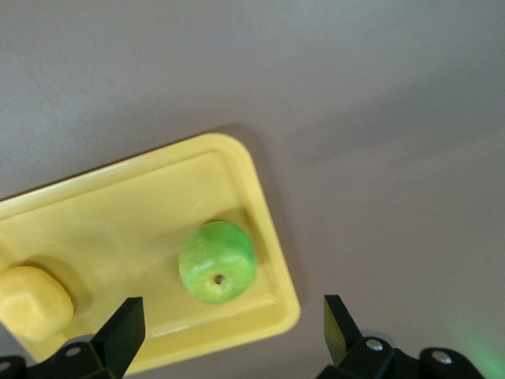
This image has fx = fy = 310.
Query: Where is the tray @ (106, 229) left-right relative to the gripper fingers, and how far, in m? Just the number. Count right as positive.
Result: -0.152
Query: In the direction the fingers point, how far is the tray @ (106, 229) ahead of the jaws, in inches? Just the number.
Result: 6.9
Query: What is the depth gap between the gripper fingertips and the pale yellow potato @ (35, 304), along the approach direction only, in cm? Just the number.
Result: 14.5
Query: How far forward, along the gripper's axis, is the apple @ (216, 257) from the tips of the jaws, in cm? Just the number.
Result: 12.1
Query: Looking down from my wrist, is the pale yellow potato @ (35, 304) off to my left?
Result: yes
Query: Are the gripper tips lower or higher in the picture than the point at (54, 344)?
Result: higher
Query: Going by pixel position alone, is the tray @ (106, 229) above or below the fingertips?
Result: above
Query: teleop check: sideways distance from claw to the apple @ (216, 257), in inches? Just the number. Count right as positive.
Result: -0.9
